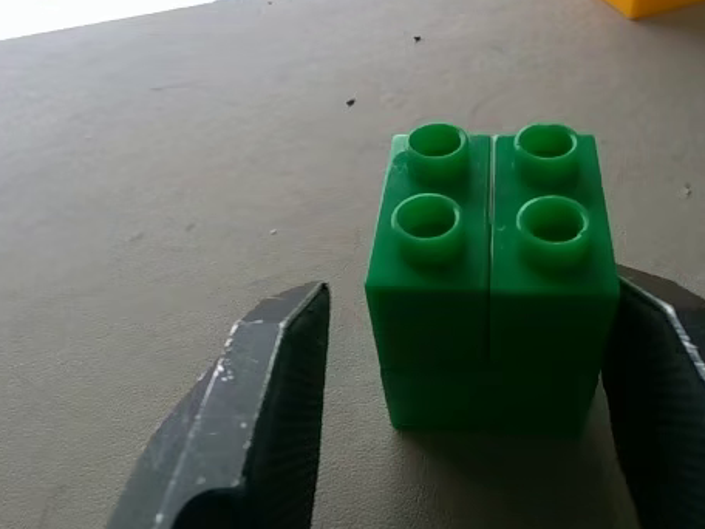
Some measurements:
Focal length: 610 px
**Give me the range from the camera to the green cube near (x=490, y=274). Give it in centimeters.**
8cm

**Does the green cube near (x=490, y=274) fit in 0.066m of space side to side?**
yes

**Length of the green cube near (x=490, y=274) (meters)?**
0.05m

